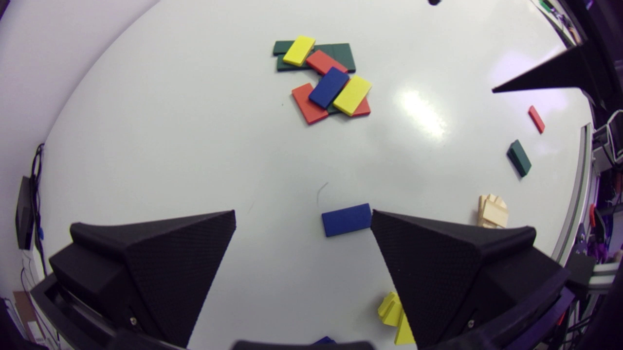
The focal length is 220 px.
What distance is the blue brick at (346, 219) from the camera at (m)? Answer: Close to 0.18 meters.
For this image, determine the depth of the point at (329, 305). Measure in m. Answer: Maybe 0.17 meters.
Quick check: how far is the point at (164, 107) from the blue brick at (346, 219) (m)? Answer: Just about 0.25 meters.
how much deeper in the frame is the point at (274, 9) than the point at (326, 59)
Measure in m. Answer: 0.05 meters, approximately.
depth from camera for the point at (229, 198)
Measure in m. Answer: Estimated at 0.20 meters.
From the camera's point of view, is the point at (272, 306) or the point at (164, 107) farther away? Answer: The farther one is the point at (164, 107).
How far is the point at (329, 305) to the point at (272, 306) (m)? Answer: Roughly 0.05 meters in a straight line.
